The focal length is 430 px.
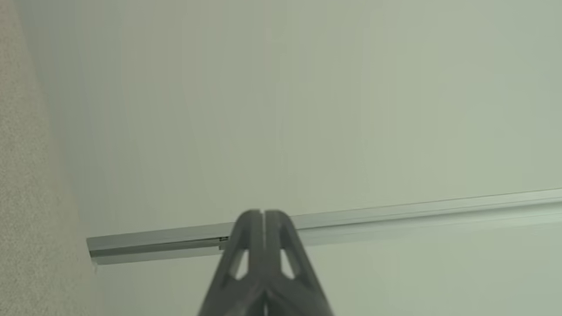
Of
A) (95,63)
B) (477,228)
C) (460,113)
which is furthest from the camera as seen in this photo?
(477,228)

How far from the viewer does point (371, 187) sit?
2.513 feet

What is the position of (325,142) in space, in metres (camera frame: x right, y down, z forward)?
(0.077, -0.026, 0.729)

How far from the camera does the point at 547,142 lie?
0.775 m

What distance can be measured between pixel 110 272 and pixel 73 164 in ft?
0.720

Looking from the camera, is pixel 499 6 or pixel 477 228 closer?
pixel 499 6

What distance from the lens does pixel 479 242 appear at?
2.739 feet

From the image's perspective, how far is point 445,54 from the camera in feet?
2.304

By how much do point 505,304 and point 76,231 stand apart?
872 mm

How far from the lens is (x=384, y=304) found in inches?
33.64

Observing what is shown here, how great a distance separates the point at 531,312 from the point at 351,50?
0.699 metres

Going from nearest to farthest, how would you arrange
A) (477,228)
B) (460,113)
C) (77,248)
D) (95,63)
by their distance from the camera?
(77,248) < (95,63) < (460,113) < (477,228)

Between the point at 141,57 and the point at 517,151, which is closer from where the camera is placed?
the point at 141,57

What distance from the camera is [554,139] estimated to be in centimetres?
77.5

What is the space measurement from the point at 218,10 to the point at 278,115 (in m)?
0.184

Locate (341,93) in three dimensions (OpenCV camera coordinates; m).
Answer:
(0.099, -0.104, 0.705)

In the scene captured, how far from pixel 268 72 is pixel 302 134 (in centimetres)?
11.6

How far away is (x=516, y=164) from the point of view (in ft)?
2.570

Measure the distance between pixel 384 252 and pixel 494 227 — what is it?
22.2cm

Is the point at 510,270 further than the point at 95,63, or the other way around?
the point at 510,270

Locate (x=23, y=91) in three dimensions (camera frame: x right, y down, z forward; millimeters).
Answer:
(-200, -52, 328)

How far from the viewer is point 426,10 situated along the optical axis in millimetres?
678

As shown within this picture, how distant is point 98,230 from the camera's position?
28.70 inches
